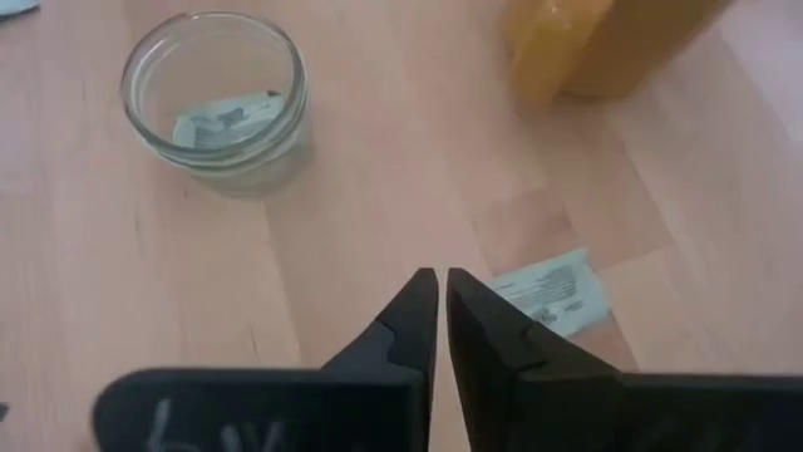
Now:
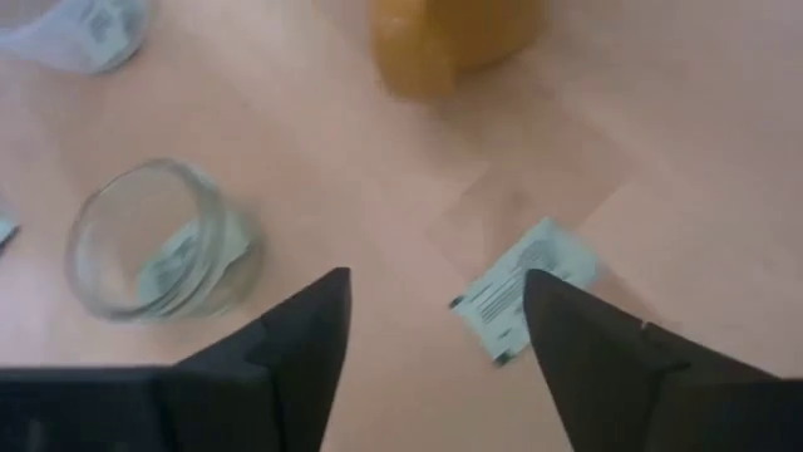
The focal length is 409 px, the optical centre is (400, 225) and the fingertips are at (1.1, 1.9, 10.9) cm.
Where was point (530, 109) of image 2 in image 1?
[599, 150]
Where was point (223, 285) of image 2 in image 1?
[260, 171]
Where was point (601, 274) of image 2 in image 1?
[609, 318]
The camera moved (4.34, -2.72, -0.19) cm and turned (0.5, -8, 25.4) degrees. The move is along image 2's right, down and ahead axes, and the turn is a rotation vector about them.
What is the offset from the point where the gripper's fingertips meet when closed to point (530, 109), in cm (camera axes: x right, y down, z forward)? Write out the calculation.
Match in image 1: (599, 150)
Lens distortion: small
Corrected for the turn = (599, 150) rotated by (-0.5, 8, -25.4) degrees = (616, 51)
Shift in x = 616 − 530 = 86 px
Pixels from centre = 616 − 400 = 216 px
Depth = (focal length × move right − pixels from centre × move ahead) / shift = (409 × 4.34 − 216 × (-0.19)) / 86 = (1775.06 − (-41.04)) / 86 = 1816.1 / 86 = 21.1 cm
Right of the camera = (x − centre x) × depth / focal length = (530 − 400) × 21.1 / 409 = 6.7 cm
Down from the camera = (y − centre y) × depth / focal length = (109 − 225) × 21.1 / 409 = -6.0 cm
From the fingertips = (right, down, depth) − fingertips = (6.7, -6.0, 21.1) − (1.1, 1.9, 10.9) = (5.6, -7.9, 10.2) cm
Between the fingers? no
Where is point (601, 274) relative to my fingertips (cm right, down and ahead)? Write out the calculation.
Match in image 1: (609, 318)
Lens distortion: small
Corrected for the turn = (609, 318) rotated by (-0.5, 8, -25.4) degrees = (709, 209)
Shift in x = 709 − 601 = 108 px
Pixels from centre = 709 − 400 = 309 px
Depth = (focal length × move right − pixels from centre × move ahead) / shift = (409 × 4.34 − 309 × (-0.19)) / 108 = (1775.06 − (-58.71)) / 108 = 1833.77 / 108 = 17.0 cm
Right of the camera = (x − centre x) × depth / focal length = (601 − 400) × 17.0 / 409 = 8.4 cm
Down from the camera = (y − centre y) × depth / focal length = (274 − 225) × 17.0 / 409 = 2.0 cm
From the fingertips = (right, down, depth) − fingertips = (8.4, 2.0, 17.0) − (1.1, 1.9, 10.9) = (7.3, 0.1, 6.1) cm
Between the fingers? no
